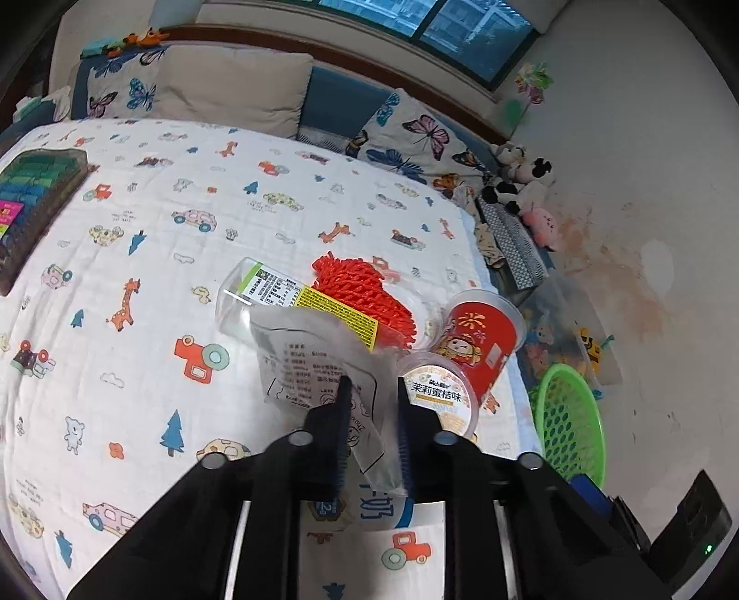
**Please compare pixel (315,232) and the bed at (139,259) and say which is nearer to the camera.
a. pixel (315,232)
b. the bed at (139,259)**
b

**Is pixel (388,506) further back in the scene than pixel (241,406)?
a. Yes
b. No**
b

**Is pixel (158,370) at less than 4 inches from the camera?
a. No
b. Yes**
a

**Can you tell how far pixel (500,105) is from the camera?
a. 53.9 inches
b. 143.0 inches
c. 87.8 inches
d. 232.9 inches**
a

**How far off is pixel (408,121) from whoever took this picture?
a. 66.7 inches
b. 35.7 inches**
b

